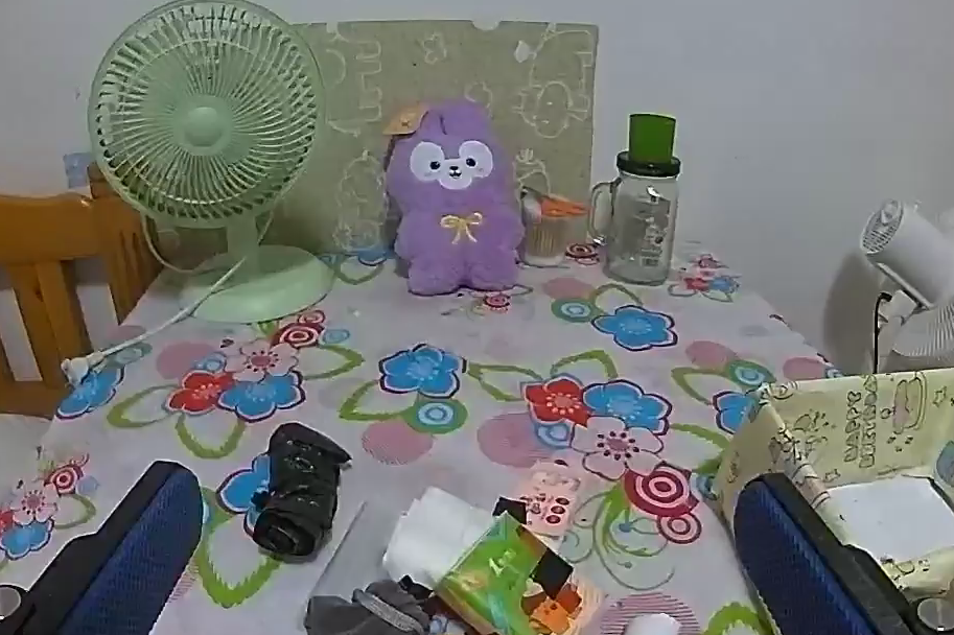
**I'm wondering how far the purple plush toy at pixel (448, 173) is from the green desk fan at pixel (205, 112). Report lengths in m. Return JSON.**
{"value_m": 0.276}

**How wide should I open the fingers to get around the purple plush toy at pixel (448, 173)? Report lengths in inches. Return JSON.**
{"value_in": 5.2}

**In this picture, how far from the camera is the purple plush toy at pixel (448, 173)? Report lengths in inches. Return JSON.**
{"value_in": 26.8}

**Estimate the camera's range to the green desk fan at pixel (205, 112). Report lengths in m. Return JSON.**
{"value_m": 0.492}

